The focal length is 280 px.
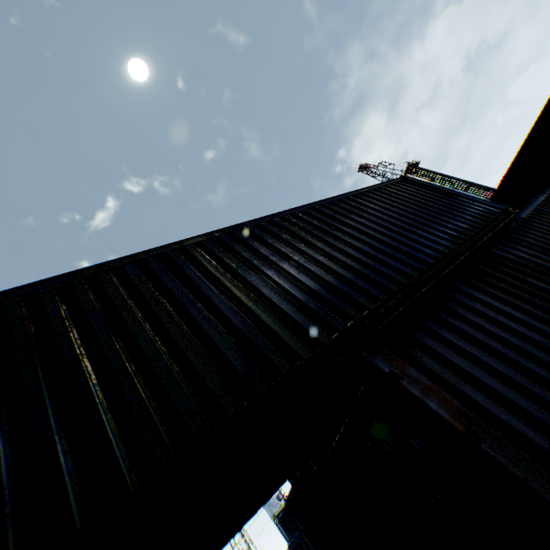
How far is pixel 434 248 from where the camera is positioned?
4.88 meters

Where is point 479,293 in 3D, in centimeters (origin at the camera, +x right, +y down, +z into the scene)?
(296, 27, 399)

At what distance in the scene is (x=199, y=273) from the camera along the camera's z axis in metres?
3.73

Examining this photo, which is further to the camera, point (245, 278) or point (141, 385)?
point (245, 278)

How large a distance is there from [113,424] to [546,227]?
8.81 m

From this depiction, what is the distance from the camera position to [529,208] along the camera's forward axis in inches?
284

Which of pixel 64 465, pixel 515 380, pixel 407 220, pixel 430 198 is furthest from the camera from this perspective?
pixel 430 198

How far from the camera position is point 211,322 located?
119 inches

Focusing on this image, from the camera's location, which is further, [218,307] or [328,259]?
[328,259]

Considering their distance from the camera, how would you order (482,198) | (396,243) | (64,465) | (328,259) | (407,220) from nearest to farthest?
(64,465) < (328,259) < (396,243) < (407,220) < (482,198)

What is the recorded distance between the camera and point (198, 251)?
162 inches

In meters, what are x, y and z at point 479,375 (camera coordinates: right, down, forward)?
(2.11, 1.04, 2.83)

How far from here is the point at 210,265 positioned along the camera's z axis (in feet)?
12.7

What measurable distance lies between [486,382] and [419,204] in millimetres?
4879

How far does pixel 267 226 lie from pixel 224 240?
92 centimetres

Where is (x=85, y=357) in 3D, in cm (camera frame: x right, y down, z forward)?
(-177, 77, 256)

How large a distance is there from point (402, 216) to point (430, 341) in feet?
11.7

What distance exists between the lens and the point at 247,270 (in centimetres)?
385

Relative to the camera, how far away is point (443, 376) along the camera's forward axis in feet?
9.13

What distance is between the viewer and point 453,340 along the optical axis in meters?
3.19

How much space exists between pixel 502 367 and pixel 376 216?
363 centimetres

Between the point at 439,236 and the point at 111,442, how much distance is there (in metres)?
5.81

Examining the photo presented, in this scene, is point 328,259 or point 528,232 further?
point 528,232
